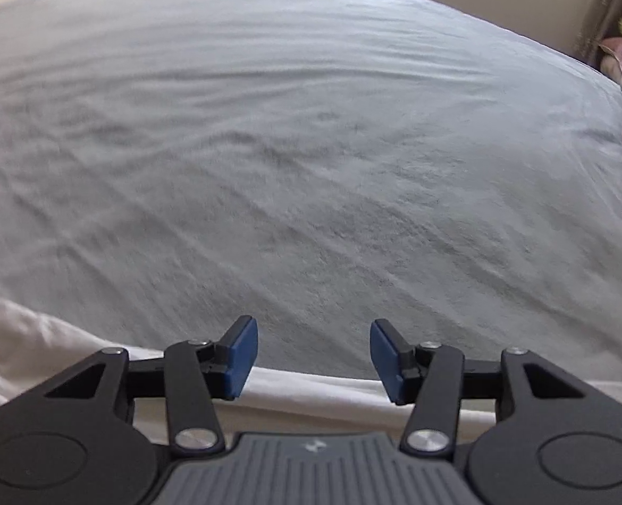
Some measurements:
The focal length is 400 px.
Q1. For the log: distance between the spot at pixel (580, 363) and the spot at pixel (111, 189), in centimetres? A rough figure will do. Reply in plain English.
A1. As the crow flies, the spot at pixel (580, 363) to the spot at pixel (111, 189) is 36 centimetres.

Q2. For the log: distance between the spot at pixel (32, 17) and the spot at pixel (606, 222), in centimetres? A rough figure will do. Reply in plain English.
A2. As the crow flies, the spot at pixel (32, 17) to the spot at pixel (606, 222) is 107 centimetres.

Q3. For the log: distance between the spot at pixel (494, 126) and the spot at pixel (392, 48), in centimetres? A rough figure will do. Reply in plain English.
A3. As the crow flies, the spot at pixel (494, 126) to the spot at pixel (392, 48) is 25 centimetres.

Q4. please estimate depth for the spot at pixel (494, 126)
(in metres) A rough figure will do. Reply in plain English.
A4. The spot at pixel (494, 126) appears at a camera distance of 0.43 metres.

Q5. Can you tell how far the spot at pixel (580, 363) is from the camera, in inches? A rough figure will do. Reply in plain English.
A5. The camera is separated from the spot at pixel (580, 363) by 8 inches.

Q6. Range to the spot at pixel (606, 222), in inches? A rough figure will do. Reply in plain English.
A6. Along the camera's viewing axis, the spot at pixel (606, 222) is 13 inches out.

